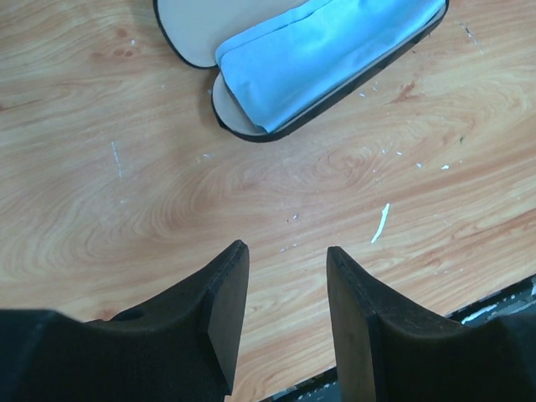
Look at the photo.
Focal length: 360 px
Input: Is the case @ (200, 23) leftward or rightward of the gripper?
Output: Left.
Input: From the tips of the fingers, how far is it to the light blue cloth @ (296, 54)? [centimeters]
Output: Roughly 13.4 centimeters.
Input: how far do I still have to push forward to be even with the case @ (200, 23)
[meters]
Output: Roughly 0.139 meters.
